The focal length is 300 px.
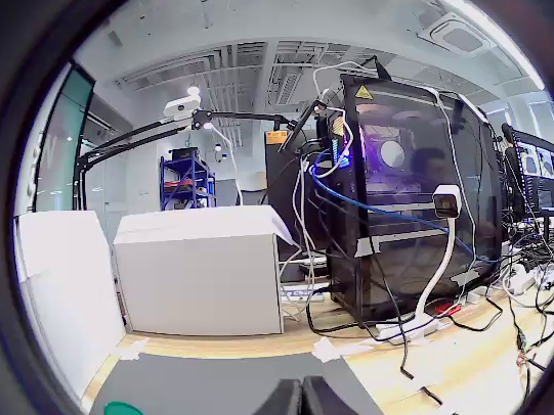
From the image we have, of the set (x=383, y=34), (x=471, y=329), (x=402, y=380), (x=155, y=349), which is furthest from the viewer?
(x=383, y=34)

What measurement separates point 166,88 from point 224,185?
236.1 centimetres

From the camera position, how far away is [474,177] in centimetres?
51.4

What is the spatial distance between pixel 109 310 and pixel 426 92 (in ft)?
2.652

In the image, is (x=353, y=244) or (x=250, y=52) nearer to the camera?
(x=353, y=244)

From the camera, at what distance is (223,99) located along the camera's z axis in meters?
5.305

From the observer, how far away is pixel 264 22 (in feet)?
8.364

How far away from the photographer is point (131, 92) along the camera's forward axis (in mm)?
3963

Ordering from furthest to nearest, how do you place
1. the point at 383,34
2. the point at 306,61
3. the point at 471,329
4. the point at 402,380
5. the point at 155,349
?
the point at 306,61 > the point at 383,34 > the point at 155,349 > the point at 471,329 > the point at 402,380

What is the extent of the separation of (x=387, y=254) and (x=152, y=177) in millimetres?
4741

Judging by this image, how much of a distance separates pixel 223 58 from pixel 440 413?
4.436 m

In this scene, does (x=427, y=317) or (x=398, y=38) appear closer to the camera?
(x=427, y=317)

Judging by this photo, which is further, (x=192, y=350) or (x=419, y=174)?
(x=419, y=174)

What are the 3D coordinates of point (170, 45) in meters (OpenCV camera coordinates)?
(-1.364, -2.029, 2.516)

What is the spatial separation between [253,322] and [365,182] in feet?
1.058

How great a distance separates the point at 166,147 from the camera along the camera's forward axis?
4733 millimetres

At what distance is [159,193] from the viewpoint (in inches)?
178.32

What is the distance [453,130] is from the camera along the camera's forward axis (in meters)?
0.507

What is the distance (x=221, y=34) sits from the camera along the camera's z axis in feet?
8.340

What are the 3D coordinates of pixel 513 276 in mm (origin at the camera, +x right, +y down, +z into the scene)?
(608, 165, 458)

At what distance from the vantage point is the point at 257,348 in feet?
1.465

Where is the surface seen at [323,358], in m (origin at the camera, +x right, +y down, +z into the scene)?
(0.067, 0.230, 0.388)

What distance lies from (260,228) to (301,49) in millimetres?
3797
